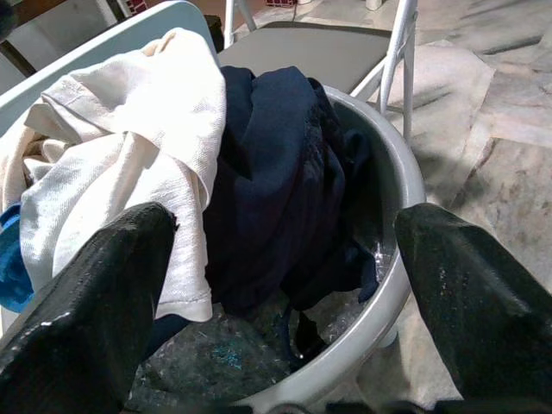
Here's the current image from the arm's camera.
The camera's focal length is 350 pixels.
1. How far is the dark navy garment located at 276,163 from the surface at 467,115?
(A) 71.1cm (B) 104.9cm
(B)
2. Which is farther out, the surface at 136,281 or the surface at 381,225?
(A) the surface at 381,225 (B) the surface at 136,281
(A)
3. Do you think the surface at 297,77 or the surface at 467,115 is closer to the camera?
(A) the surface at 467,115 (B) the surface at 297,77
(B)
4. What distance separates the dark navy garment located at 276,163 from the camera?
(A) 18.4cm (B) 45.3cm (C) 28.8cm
(A)
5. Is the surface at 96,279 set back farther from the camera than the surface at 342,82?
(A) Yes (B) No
(B)
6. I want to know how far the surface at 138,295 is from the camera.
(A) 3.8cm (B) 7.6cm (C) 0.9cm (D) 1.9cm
(B)
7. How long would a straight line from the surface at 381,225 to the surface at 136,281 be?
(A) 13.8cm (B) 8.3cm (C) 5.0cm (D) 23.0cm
(D)
